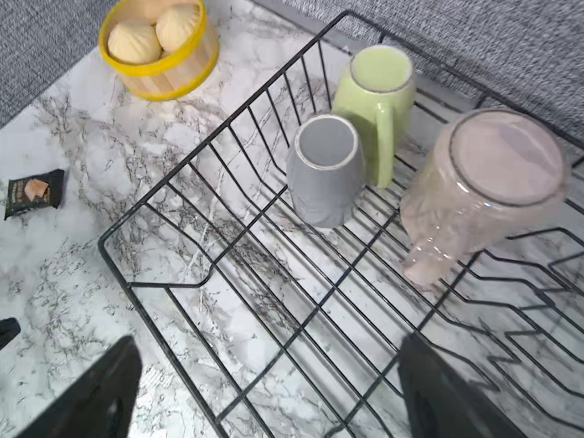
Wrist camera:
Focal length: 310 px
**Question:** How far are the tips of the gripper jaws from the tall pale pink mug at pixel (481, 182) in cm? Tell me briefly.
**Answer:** I estimate 19.2 cm.

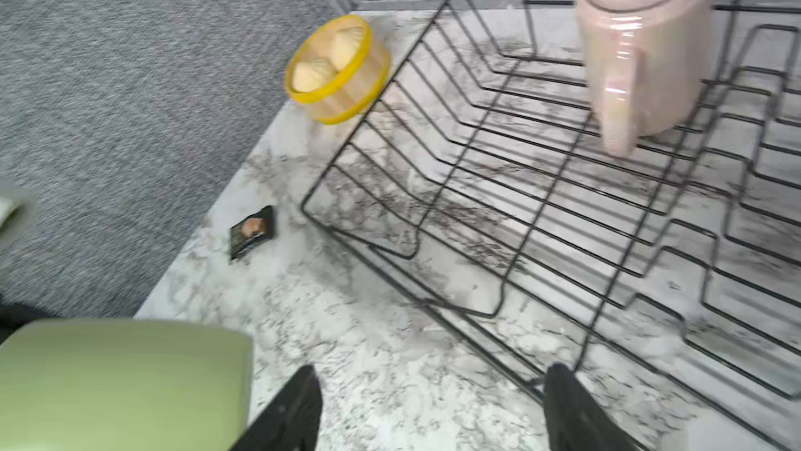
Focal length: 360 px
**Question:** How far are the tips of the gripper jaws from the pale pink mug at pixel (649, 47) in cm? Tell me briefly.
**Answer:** I estimate 24.8 cm.

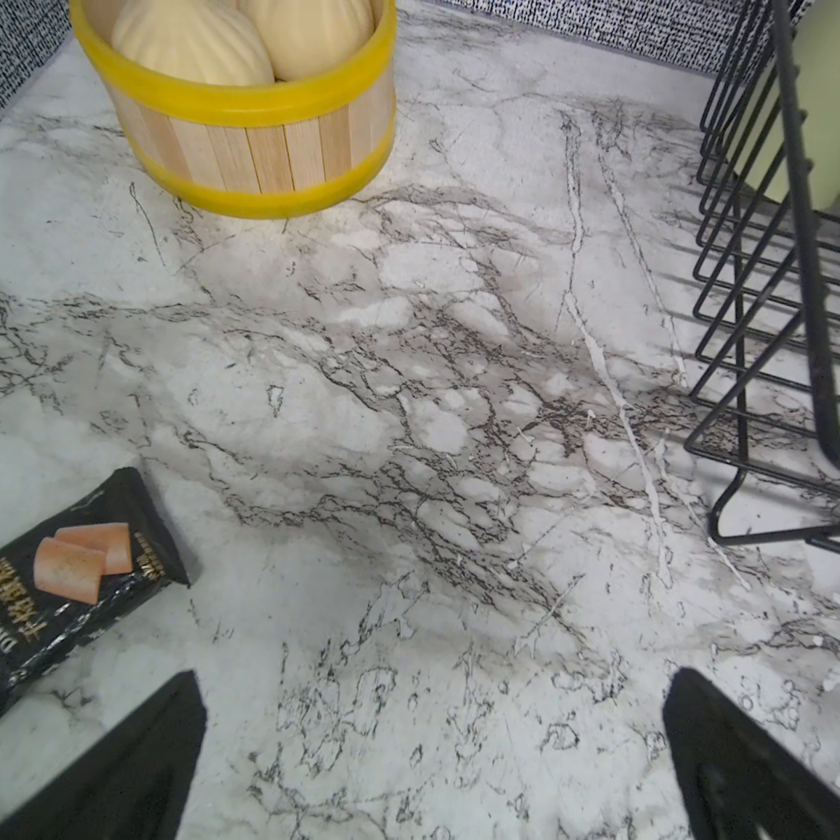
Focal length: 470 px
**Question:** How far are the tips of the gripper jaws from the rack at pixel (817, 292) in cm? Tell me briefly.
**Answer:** I estimate 13.9 cm.

